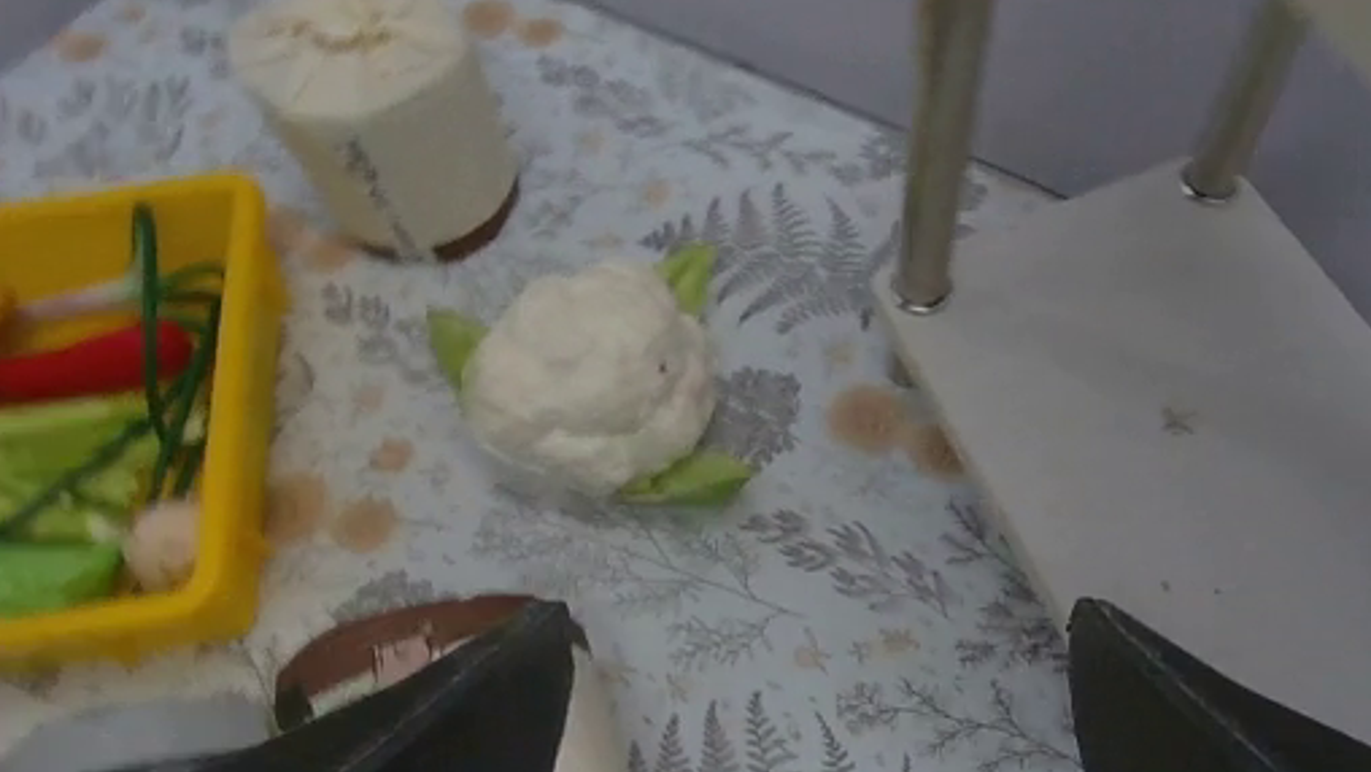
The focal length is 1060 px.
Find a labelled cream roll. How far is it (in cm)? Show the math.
Location: (360, 66)
Endpoints: (305, 168), (473, 55)
Apparent size = √((473 − 305)² + (168 − 55)²) = 202 px
Real size ≈ 10.1 cm
Depth = focal length × real size ÷ apparent size = 1060 × 10.1 ÷ 202 = 53.0 cm
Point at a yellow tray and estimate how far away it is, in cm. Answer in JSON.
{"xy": [44, 246], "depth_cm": 53.8}
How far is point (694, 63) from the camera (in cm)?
65.9
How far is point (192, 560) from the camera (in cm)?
46.3
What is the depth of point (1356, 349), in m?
0.476
